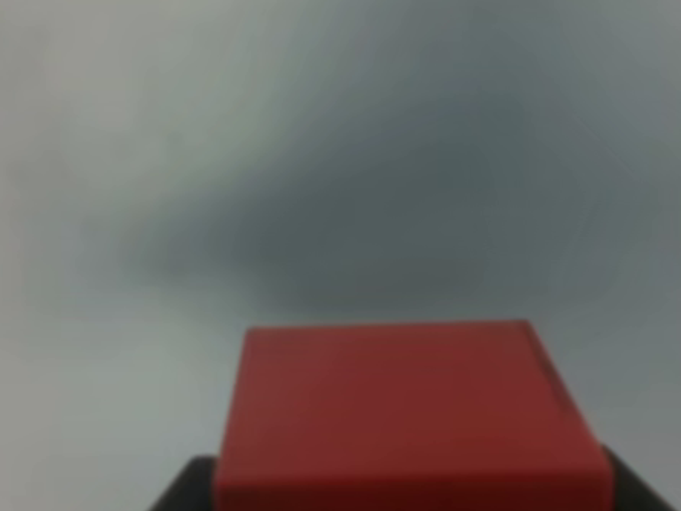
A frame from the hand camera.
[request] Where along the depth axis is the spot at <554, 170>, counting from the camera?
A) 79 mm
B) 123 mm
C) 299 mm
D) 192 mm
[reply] D
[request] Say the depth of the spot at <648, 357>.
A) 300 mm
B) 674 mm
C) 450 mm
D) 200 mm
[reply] D
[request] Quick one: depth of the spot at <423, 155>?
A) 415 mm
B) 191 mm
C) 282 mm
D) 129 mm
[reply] B
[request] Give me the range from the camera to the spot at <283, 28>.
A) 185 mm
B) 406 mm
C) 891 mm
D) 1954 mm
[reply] A
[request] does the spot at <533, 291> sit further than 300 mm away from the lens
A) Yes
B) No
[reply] B
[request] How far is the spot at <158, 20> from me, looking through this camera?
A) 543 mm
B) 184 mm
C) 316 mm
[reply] B
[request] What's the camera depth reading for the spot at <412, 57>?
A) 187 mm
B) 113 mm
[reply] A
